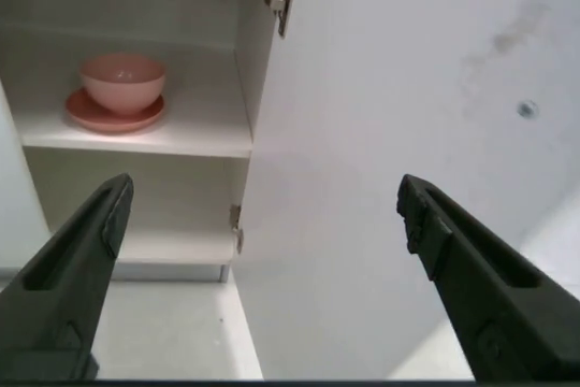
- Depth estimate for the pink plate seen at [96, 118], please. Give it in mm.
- ~562 mm
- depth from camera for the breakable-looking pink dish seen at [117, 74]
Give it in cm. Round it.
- ~63 cm
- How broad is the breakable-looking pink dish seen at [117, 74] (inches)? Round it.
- ~5 in
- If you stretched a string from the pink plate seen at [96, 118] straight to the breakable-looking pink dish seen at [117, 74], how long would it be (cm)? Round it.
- ~12 cm
